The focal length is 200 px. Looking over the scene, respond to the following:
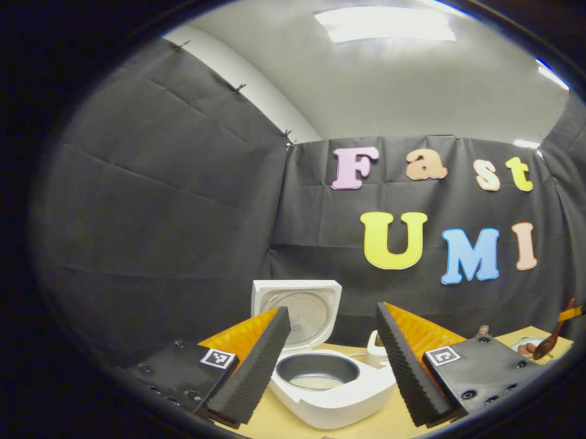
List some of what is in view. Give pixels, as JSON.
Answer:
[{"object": "white rice cooker", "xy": [334, 403]}, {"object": "spoon", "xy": [548, 344]}, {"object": "grey inner pot", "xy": [316, 369]}]

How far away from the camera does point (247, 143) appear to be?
3.716ft

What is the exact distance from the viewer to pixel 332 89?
2.036 meters

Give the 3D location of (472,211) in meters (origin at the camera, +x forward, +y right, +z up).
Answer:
(0.715, 0.943, 0.053)

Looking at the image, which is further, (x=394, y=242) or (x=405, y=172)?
(x=405, y=172)

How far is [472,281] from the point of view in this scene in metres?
0.603

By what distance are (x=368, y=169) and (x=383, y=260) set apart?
63.1 cm

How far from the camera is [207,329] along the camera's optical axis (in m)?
0.773

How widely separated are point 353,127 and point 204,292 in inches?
126.56

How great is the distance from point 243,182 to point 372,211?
2.497 feet

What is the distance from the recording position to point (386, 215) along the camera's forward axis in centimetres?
94.3

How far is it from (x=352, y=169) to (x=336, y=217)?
0.381m

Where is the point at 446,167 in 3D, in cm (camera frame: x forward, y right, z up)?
(86.6, 90.1, 36.8)

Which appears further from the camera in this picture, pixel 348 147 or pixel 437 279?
pixel 348 147

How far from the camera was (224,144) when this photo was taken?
0.972 metres

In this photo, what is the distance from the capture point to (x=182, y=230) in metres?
0.771

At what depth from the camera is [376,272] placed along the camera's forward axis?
2.854ft

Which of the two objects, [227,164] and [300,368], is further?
[227,164]
